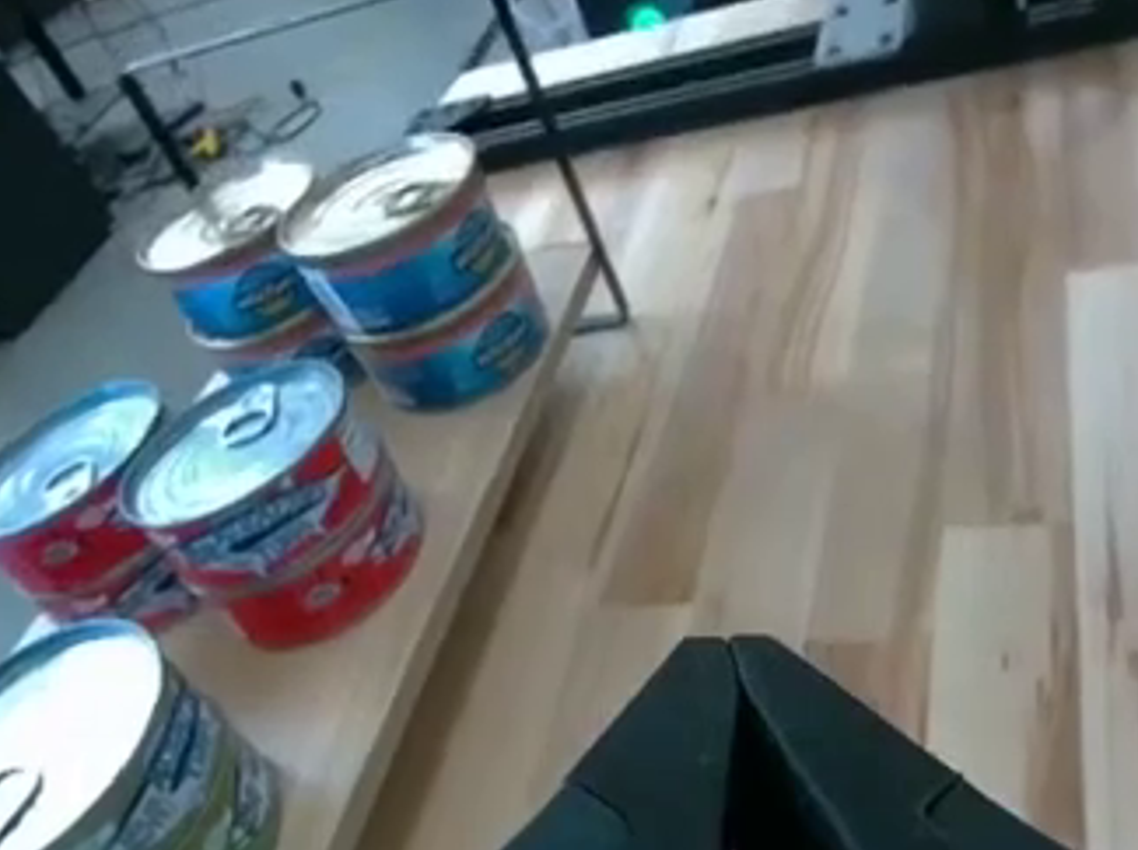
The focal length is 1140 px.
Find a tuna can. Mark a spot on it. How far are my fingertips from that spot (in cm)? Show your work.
Where the fingertips would meet: pixel (739, 695), depth ≈ 11.0 cm
Tuna can: pixel (40, 515), depth ≈ 39.5 cm
Ahead = object depth - fingertip depth = 39.5 - 11.0 = 28.5 cm
Right of the fingertips ≈ -21.8 cm
Down from the fingertips ≈ -1.3 cm
Straight-line distance = √(ahead² + right² + down²) = √(28.5² + (-21.8)² + (-1.3)²) = 35.9 cm
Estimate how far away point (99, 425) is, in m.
0.433
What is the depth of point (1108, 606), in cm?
35.2
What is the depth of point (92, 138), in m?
4.187
